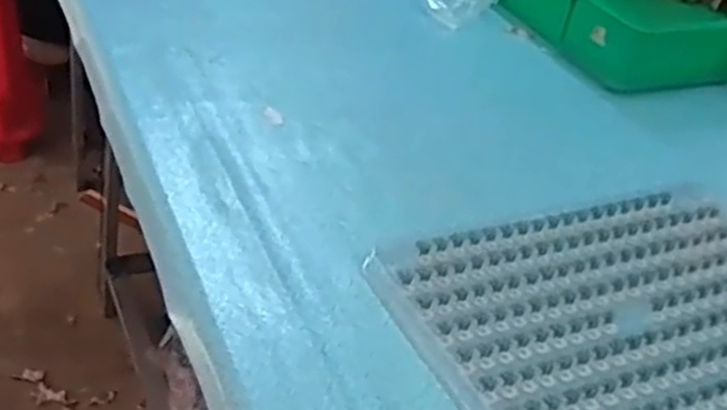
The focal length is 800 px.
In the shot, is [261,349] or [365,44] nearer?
[261,349]

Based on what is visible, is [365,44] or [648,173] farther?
[365,44]

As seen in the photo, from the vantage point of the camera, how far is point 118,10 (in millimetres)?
917

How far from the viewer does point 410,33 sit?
1.028 meters

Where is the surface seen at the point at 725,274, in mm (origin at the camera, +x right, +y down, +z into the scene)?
(301, 61, 720)

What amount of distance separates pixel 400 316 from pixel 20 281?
3.784 ft

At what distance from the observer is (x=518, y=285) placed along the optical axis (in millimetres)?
652

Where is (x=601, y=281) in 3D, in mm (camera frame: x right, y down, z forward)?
(190, 64, 679)

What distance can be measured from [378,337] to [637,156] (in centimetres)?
40.7

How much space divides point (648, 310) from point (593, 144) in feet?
0.825

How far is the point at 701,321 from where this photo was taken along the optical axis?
66.3cm

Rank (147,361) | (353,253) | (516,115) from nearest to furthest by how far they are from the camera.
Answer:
1. (353,253)
2. (516,115)
3. (147,361)

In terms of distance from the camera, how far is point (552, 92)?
37.10 inches

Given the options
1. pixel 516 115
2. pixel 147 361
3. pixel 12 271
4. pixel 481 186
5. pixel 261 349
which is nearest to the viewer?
pixel 261 349

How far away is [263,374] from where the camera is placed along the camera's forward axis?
1.739ft

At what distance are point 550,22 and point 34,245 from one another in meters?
1.067

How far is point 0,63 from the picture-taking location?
5.778 feet

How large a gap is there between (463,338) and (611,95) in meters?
0.475

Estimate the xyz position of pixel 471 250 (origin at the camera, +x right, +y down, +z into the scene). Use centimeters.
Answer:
(8.6, 3.9, 67.5)

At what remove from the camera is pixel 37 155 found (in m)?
1.870

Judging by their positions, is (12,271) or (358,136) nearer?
(358,136)

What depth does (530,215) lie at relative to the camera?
731 mm

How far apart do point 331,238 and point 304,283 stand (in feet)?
0.202
